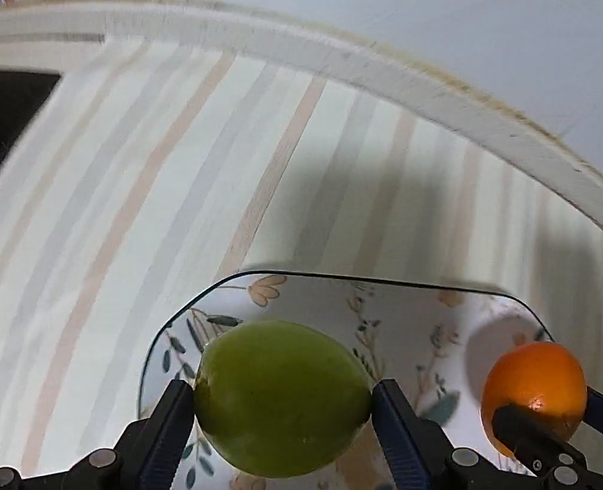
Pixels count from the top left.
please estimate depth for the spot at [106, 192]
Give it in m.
About 0.227 meters
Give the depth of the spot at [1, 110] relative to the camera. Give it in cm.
About 24.2 centimeters
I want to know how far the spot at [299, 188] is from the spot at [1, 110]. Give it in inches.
About 11.6 inches
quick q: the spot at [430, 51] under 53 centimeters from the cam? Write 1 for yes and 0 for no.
1
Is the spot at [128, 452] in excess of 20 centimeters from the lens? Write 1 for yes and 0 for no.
0
